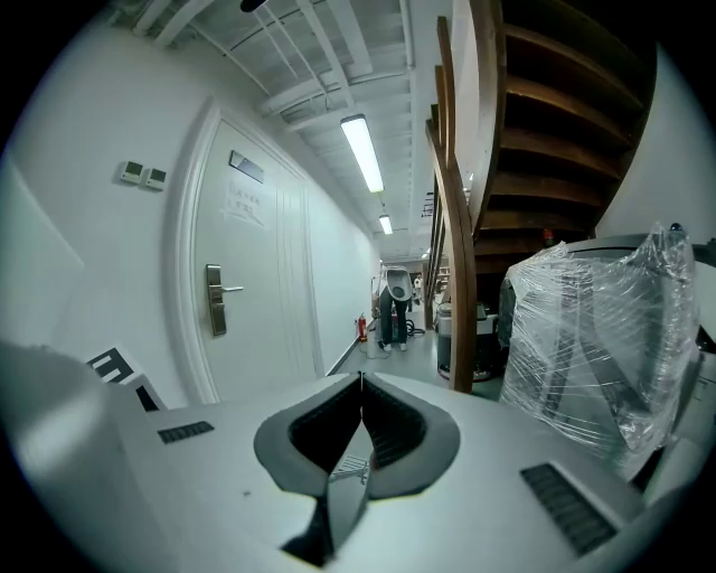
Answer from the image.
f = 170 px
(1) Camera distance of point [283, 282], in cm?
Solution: Roughly 134.1 centimeters.
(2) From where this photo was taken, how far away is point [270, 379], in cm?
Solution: That's 108.0 centimeters.
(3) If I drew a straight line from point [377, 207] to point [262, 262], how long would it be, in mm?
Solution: roughly 3463 millimeters
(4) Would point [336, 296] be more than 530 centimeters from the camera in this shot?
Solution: no
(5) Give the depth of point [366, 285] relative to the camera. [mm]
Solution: Estimated at 4273 millimeters.
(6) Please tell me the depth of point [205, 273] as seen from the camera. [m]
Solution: Estimated at 0.707 meters.
